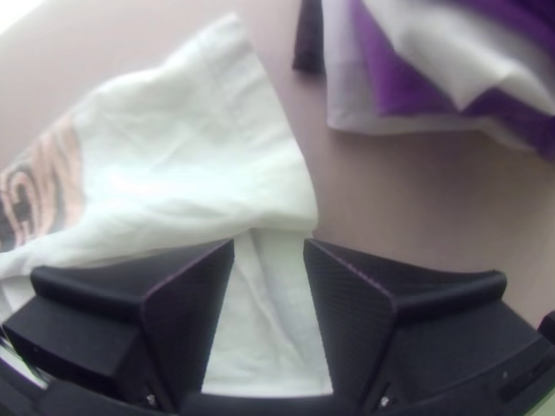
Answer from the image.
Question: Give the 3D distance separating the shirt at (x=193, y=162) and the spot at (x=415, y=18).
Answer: It comes to 14.1 centimetres.

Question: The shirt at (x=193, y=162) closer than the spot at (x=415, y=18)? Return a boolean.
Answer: false

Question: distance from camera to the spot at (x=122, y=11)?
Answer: Looks like 16.4 centimetres.

